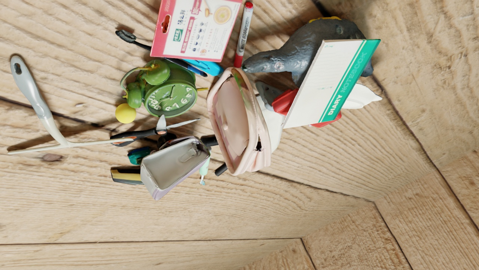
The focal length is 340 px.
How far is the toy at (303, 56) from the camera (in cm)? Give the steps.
Edge pixels: (249, 73), (340, 18)
Real span ≈ 21.3 cm
Span in the image = sqrt((340 - 249)^2 + (73 - 18)^2) = 106 px
Depth = focal length * real span / span in the image = 340 * 21.3 / 106 = 68.3 cm
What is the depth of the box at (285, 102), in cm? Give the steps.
Edge pixels: (255, 86), (341, 116)
Real span ≈ 21.3 cm
Span in the image = sqrt((341 - 255)^2 + (116 - 86)^2) = 91 px
Depth = focal length * real span / span in the image = 340 * 21.3 / 91 = 79.6 cm
